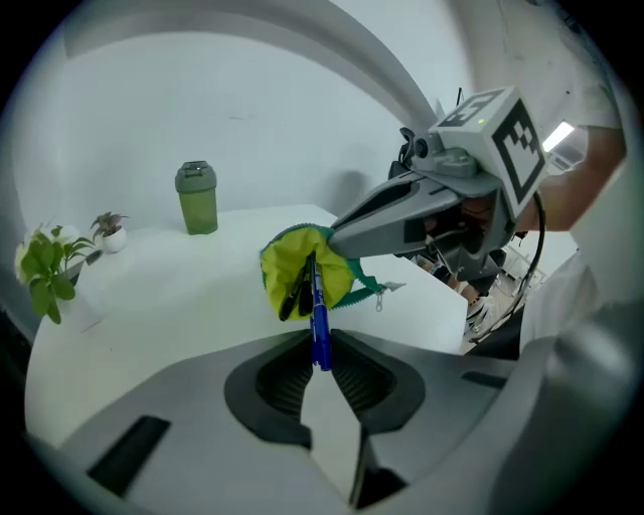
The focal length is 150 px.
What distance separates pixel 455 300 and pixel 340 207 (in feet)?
2.330

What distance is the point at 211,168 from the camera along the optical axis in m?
0.250

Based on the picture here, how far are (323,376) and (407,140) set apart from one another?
0.835 meters

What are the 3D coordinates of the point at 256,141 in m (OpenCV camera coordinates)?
(-0.222, -0.390, 0.417)

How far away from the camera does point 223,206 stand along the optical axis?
0.469 m

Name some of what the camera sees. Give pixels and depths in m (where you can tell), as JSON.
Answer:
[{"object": "black pen", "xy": [297, 287]}, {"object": "blue pen", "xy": [319, 323], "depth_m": 0.107}]

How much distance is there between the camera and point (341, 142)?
60.6 centimetres

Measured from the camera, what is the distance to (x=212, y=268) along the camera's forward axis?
21.9 centimetres

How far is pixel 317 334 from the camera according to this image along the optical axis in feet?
0.340

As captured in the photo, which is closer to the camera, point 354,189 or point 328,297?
point 328,297

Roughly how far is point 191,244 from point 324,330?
1.042ft

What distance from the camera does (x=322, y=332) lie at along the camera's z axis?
0.340ft

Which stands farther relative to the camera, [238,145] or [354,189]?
[354,189]

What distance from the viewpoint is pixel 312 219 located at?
464 mm

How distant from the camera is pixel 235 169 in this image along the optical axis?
430 millimetres

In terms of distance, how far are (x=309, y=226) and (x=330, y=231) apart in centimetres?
1.9

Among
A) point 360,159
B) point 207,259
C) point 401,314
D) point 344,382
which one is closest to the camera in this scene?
point 344,382

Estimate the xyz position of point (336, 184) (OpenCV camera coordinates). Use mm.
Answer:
(75, -368, 730)
